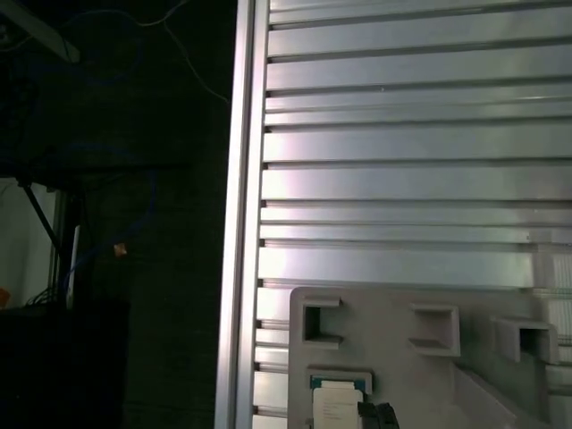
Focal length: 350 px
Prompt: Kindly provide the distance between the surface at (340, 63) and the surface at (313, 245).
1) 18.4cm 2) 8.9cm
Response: 1) 18.4cm

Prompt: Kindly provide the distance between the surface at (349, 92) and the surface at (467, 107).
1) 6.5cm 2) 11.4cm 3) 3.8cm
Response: 2) 11.4cm

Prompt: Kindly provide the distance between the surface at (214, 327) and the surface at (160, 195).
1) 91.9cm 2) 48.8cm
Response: 2) 48.8cm

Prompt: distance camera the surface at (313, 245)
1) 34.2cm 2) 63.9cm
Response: 1) 34.2cm

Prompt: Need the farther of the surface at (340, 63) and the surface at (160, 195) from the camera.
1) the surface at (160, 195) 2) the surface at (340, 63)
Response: 1) the surface at (160, 195)

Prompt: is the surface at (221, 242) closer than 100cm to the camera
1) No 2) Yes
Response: 1) No

